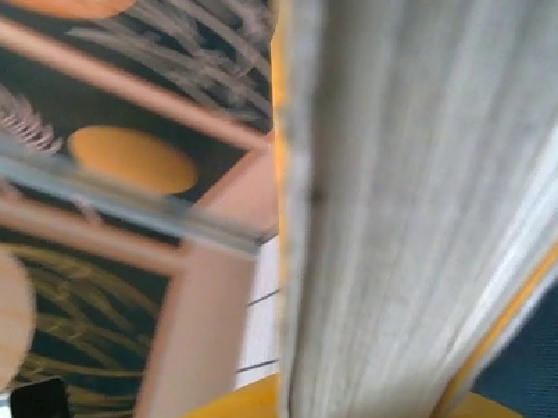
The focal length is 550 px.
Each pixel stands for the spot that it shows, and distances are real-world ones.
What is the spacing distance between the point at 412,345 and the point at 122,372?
2.662ft

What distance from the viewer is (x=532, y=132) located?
0.155ft

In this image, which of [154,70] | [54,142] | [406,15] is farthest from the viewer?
[54,142]

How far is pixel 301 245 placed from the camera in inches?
2.05

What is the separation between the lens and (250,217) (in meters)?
0.890

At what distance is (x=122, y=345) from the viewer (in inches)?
32.12

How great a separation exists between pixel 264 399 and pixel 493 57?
5.5 cm

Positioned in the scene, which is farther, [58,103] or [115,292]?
[115,292]

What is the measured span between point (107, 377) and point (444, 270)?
0.814m

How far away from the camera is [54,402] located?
269mm

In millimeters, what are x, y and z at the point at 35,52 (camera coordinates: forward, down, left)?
(622, -172, 266)

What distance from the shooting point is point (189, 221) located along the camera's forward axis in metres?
0.905

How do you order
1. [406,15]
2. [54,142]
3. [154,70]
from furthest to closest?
[54,142] → [154,70] → [406,15]

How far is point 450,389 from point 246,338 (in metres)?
0.774

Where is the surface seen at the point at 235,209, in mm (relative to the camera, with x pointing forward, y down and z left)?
(876, 0, 67)

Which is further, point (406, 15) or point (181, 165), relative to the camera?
point (181, 165)

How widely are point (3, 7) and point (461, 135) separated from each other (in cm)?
62.8

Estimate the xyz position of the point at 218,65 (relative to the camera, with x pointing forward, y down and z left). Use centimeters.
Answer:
(59.1, -15.3, 6.3)

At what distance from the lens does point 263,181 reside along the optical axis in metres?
0.787

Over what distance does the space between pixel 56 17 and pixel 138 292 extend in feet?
1.404

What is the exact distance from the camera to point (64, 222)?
2.751 ft

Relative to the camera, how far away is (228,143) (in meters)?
0.720

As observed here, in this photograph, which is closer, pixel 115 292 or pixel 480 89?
pixel 480 89
